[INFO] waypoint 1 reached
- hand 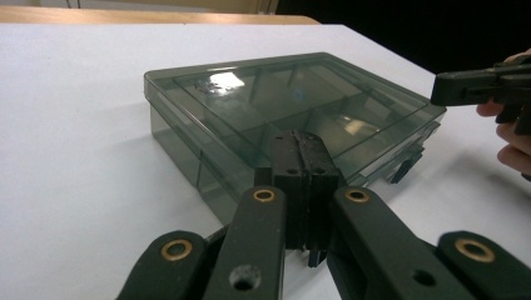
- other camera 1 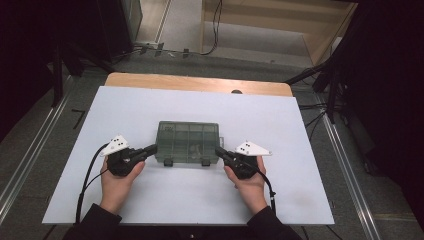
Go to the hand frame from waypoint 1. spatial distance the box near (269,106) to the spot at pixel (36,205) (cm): 14.3
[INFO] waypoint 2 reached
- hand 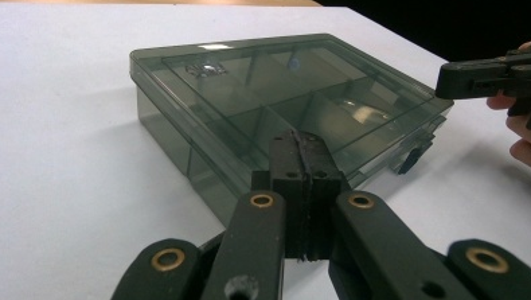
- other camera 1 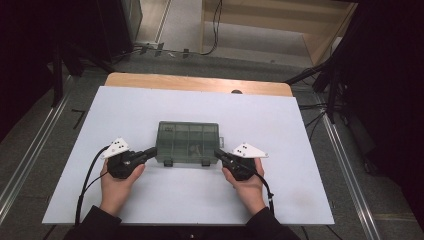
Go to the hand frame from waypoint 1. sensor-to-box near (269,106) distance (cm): 19.1
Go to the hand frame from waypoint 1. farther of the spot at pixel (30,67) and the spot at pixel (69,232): spot at pixel (30,67)
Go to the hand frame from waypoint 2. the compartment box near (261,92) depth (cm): 18.3
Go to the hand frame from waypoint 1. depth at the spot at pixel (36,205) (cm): 13.6
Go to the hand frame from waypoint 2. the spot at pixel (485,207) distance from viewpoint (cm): 22.6
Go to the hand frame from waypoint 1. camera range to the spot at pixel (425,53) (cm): 98.1
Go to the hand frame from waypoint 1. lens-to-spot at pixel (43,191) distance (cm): 14.2
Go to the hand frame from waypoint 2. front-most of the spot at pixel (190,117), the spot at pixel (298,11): spot at pixel (190,117)
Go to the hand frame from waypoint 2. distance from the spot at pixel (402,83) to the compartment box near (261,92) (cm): 13.6
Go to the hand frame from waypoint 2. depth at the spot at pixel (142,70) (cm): 15.9
